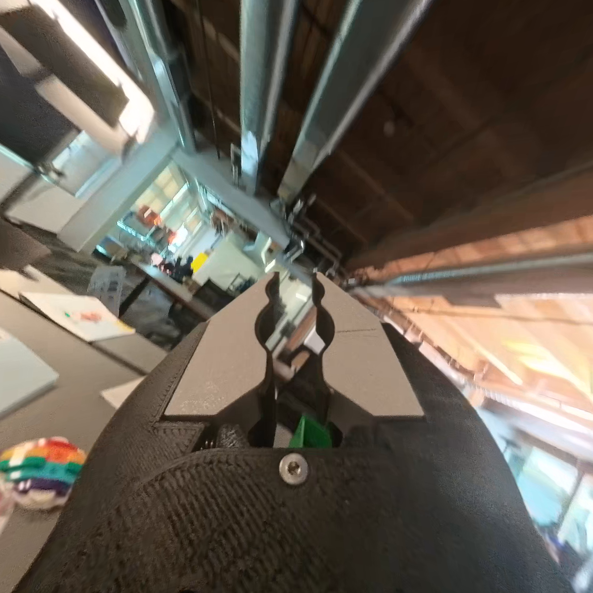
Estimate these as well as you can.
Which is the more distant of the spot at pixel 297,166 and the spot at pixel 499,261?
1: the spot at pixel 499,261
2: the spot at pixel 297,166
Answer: 2
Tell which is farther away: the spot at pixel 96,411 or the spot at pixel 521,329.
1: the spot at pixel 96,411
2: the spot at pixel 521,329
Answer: 2
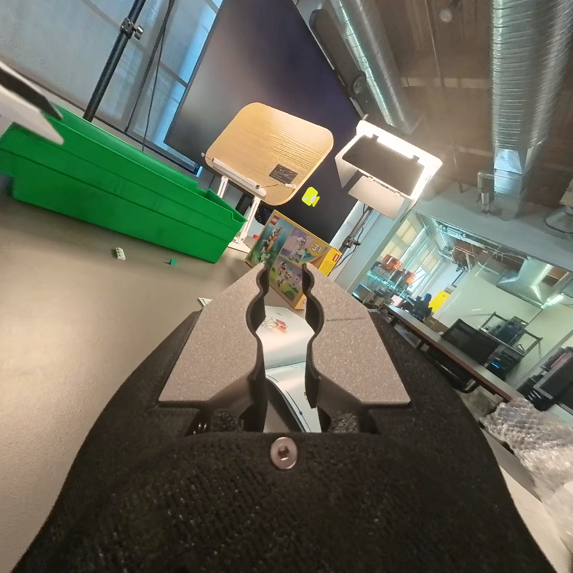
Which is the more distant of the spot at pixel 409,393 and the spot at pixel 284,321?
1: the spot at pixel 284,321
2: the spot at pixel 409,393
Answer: 1
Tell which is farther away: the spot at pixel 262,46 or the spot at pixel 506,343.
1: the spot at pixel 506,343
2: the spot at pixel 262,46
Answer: 1
